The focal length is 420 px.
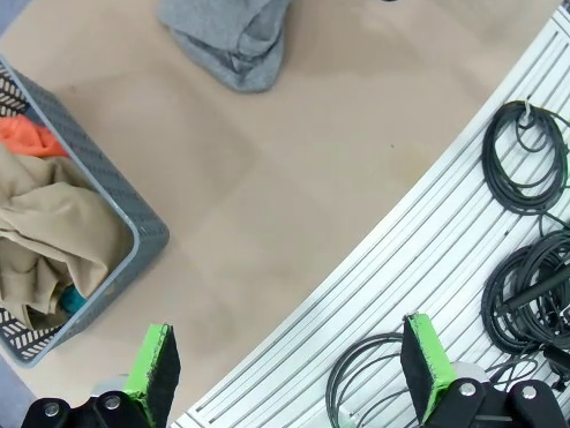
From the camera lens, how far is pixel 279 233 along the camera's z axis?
48.8cm

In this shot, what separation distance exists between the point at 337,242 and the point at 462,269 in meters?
0.264

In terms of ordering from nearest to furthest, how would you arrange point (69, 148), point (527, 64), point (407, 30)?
point (69, 148)
point (407, 30)
point (527, 64)

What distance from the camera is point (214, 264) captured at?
491 millimetres

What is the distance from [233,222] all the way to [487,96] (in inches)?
14.04

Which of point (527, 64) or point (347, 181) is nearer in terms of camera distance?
point (347, 181)

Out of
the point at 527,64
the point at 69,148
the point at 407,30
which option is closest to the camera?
the point at 69,148

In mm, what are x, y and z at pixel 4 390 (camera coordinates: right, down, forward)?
(-1190, 771, 1396)

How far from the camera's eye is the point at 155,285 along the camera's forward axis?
49.4 cm

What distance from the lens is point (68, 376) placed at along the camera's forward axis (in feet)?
1.641

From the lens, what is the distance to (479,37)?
0.478 meters

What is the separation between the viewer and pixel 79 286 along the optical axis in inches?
14.27

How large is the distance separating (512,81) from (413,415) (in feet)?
1.898

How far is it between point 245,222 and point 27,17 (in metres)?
0.460

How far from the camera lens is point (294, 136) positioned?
487mm

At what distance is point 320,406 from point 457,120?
47.4 cm

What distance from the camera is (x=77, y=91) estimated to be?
0.499 metres

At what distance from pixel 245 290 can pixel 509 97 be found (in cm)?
52.2

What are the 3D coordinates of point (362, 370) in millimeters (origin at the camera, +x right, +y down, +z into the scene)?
(122, 245, 618)

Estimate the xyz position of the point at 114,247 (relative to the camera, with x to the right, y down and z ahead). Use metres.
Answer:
(-0.165, 0.033, 0.384)

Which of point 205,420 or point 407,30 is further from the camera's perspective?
point 205,420

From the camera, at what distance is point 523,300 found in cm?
56.0

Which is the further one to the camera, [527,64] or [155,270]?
[527,64]
